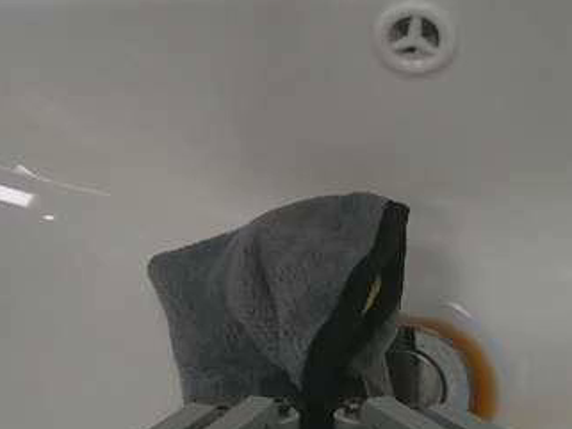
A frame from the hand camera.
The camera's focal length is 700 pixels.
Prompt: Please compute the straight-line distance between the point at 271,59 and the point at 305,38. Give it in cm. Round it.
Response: 2 centimeters

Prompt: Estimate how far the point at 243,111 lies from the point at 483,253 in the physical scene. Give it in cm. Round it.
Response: 12 centimeters

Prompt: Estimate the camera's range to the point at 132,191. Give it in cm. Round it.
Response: 34 centimeters

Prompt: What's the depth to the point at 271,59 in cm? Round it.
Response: 28 centimeters

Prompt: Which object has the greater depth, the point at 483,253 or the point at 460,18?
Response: The point at 483,253

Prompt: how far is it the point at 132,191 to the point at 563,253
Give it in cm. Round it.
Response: 20 centimeters

